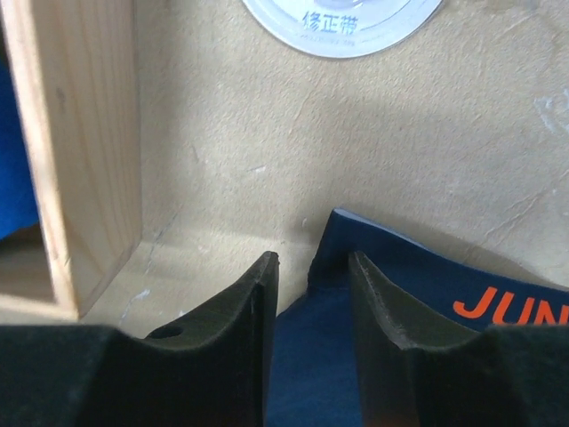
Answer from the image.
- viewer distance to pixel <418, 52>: 122 mm
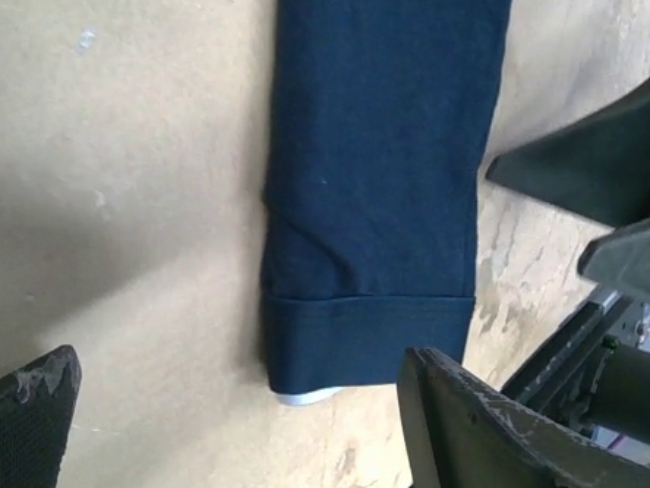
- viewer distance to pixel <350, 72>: 187 mm
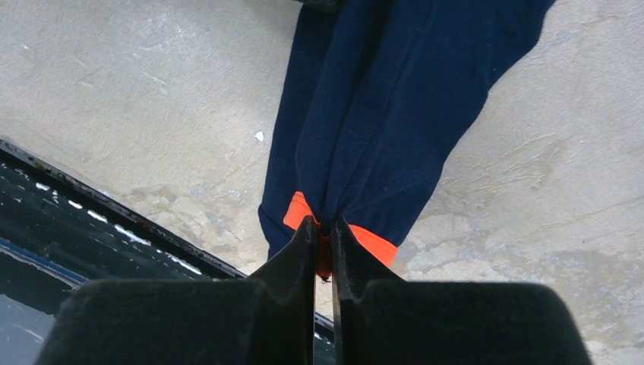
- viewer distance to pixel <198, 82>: 177 mm
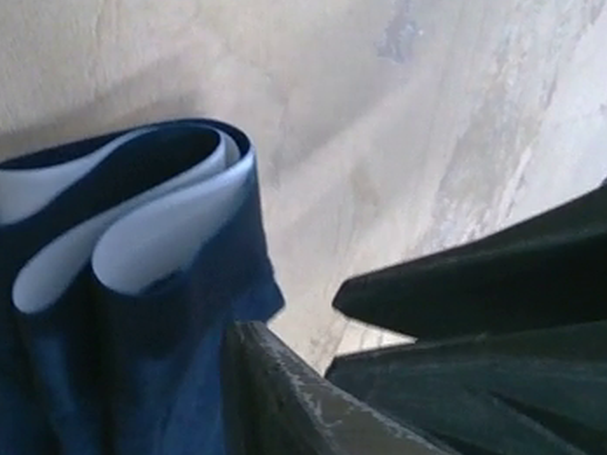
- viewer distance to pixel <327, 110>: 274 mm
